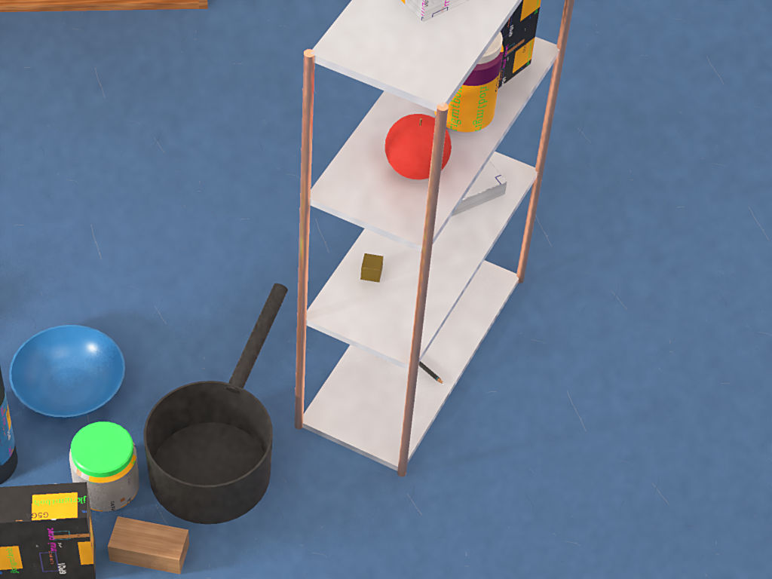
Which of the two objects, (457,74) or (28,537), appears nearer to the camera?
(457,74)

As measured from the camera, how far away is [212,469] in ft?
7.937

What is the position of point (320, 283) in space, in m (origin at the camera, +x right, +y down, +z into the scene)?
(-0.098, -0.010, 2.640)

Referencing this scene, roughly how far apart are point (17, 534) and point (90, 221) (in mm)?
638

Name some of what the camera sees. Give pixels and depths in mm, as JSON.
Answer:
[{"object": "bowl", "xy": [67, 372], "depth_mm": 2508}, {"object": "block", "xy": [372, 268], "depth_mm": 2314}]

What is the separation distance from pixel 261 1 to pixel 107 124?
379mm

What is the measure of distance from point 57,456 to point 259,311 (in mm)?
372

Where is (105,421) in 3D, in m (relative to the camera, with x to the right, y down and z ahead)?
(-0.371, 0.175, 2.349)

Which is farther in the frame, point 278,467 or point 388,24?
point 278,467

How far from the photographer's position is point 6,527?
2.185m

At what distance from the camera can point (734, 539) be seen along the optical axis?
7.871 feet

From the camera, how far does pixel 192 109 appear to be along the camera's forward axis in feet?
9.354

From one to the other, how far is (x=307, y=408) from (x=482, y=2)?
28.54 inches

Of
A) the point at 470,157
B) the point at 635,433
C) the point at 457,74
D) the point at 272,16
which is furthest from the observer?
the point at 272,16

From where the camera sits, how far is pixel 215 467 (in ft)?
7.946

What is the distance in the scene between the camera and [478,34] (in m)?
1.960

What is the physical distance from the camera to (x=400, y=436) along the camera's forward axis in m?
2.462

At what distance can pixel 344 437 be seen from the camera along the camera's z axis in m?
2.455
